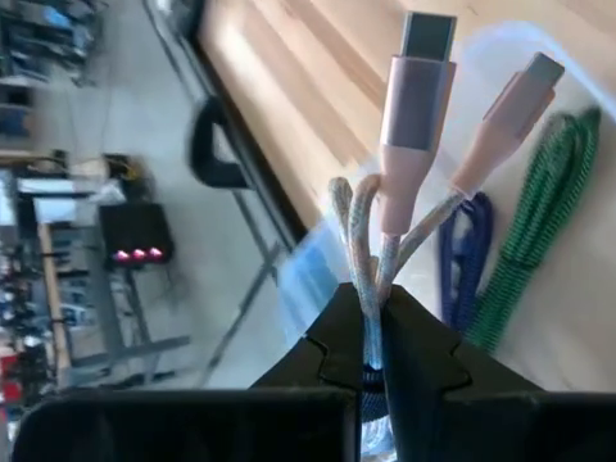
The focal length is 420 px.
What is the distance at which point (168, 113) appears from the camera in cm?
336.6

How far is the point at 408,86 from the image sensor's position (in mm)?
83

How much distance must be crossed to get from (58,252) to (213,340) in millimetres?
1466

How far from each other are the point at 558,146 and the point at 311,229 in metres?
0.219

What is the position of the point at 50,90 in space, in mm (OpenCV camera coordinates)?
(-3130, -1717, 5310)

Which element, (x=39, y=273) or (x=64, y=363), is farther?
(x=39, y=273)

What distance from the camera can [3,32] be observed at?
4788mm

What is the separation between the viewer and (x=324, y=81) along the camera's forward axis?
335 mm

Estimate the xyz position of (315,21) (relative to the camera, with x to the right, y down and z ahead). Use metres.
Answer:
(0.006, -0.171, 0.339)

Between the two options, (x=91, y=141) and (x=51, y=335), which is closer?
(x=51, y=335)

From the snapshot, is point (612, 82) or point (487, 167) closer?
point (487, 167)

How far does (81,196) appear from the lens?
3938 millimetres

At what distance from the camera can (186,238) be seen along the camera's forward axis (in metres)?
3.192

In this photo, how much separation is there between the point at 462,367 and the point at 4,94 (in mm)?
6399

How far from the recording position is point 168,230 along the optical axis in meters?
3.475

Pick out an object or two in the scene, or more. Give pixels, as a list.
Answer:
- blue cable [461,244]
- green cable [531,244]
- bundled pink braided USB cable [416,117]

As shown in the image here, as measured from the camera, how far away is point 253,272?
2344 mm

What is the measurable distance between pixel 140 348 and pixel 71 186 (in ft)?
6.119
